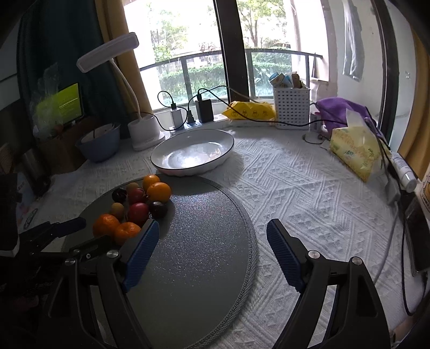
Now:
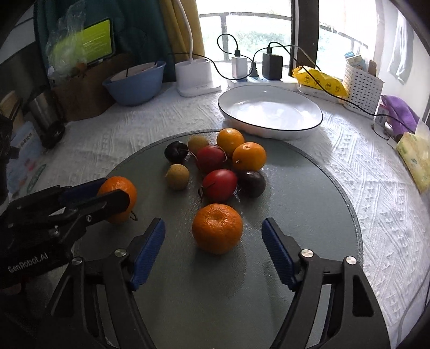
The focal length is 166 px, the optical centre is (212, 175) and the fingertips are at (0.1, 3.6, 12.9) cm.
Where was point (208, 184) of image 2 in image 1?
[129, 212]
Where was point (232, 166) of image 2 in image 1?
[150, 200]
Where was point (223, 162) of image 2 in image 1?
[143, 198]
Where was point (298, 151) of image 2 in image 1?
[206, 181]
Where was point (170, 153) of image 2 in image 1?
[115, 197]
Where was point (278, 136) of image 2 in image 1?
[188, 173]
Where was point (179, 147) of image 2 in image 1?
[120, 192]
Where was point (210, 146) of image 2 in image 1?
[134, 189]
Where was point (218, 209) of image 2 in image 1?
[127, 224]
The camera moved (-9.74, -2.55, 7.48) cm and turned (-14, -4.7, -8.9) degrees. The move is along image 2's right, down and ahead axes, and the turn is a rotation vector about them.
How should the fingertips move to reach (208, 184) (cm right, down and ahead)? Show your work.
Same point in image 1: (129, 212)
Lens distortion: too large to triangulate
Estimated depth ~ 14.7 cm
Right of the camera = (x - centre x) * depth / focal length = (208 - 212) * 14.7 / 166 = -0.4 cm
Down from the camera = (y - centre y) * depth / focal length = (184 - 175) * 14.7 / 166 = 0.8 cm
From the fingertips = (right, down, depth) - fingertips = (-0.4, 0.8, 14.7) - (0.1, 3.6, 12.9) = (-0.5, -2.8, 1.8) cm
Is that point where the fingertips would close? no
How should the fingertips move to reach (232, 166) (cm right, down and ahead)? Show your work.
Same point in image 1: (150, 200)
Lens distortion: too large to triangulate
Estimated depth ~ 17.6 cm
Right of the camera = (x - centre x) * depth / focal length = (232 - 212) * 17.6 / 166 = 2.1 cm
Down from the camera = (y - centre y) * depth / focal length = (166 - 175) * 17.6 / 166 = -1.0 cm
From the fingertips = (right, down, depth) - fingertips = (2.1, -1.0, 17.6) - (0.1, 3.6, 12.9) = (2.0, -4.6, 4.7) cm
Is that point where the fingertips would close? no
